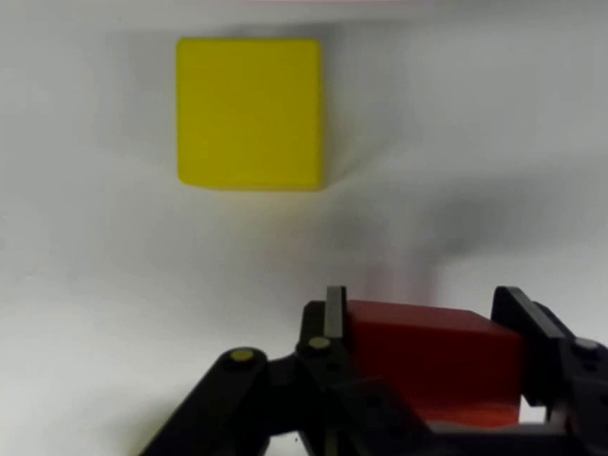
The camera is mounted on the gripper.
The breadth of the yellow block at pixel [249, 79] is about 4.9cm.
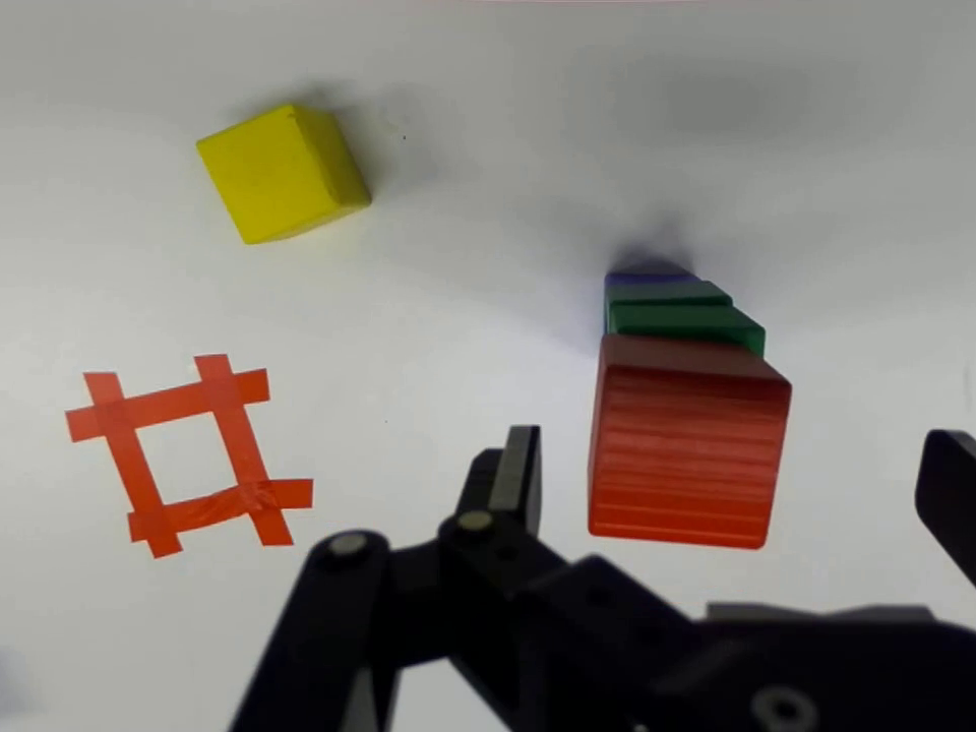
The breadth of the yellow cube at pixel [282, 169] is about 6.2cm.
